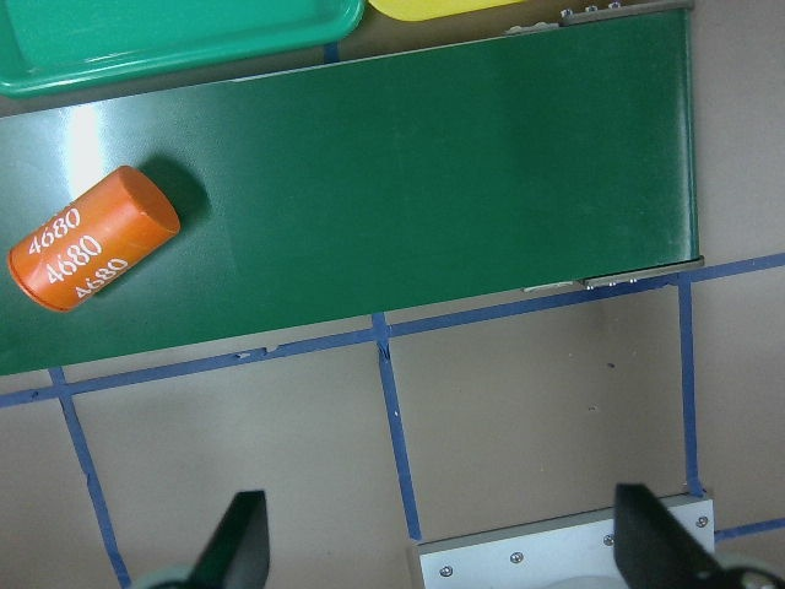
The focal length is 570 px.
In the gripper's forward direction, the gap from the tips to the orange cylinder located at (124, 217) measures 16.0 cm.
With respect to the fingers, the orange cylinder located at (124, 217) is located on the left.
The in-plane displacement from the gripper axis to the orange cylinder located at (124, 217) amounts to 16.0 cm to the left and 8.2 cm up.
